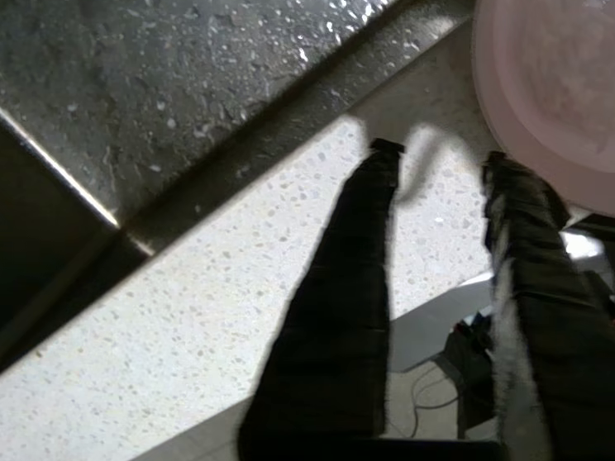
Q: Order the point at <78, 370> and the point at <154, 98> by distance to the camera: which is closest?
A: point at <78, 370>
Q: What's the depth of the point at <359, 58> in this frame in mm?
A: 403
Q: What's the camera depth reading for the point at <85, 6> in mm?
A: 462
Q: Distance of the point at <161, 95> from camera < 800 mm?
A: yep
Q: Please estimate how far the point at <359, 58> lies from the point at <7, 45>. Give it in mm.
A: 316
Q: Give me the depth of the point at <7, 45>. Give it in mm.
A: 502
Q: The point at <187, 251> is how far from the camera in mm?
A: 283
